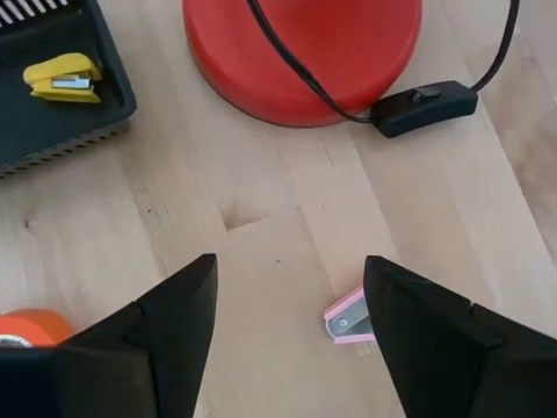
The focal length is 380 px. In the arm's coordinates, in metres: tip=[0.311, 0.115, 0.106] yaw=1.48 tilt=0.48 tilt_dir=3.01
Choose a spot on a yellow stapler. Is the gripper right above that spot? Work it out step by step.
Yellow stapler: pixel (64, 79)
Going straight down, the gripper lands at: (272, 263)
Error right in the image ~ -0.122 m
Error up in the image ~ 0.104 m
Image right, in the arm's axes = (cos(yaw), sin(yaw)) = (cos(1.48), sin(1.48)) = (0.091, 0.996)
Image up, in the arm's axes = (-sin(yaw), cos(yaw)) = (-0.996, 0.091)
Move = error right * image right + error up * image up = -0.122 * (0.091, 0.996) + 0.104 * (-0.996, 0.091) = (-0.115, -0.112) m
Target = tip + move = (0.311, 0.115) + (-0.115, -0.112) = (0.196, 0.003) m
Distance to move = sqrt((-0.115)**2 + (-0.112)**2) = 0.161 m
Lined up (within 0.02 m)? 0.161 >= 0.02, so no
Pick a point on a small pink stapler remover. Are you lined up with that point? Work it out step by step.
Small pink stapler remover: pixel (347, 316)
Going straight down, the gripper lands at: (272, 263)
Error right in the image ~ 0.045 m
Error up in the image ~ -0.032 m
Image right, in the arm's axes = (cos(yaw), sin(yaw)) = (cos(1.48), sin(1.48)) = (0.091, 0.996)
Image up, in the arm's axes = (-sin(yaw), cos(yaw)) = (-0.996, 0.091)
Move = error right * image right + error up * image up = 0.045 * (0.091, 0.996) + (-0.032) * (-0.996, 0.091) = (0.036, 0.042) m
Target = tip + move = (0.311, 0.115) + (0.036, 0.042) = (0.347, 0.157) m
Distance to move = sqrt(0.036**2 + 0.042**2) = 0.055 m
Lined up (within 0.02 m)? 0.055 >= 0.02, so no
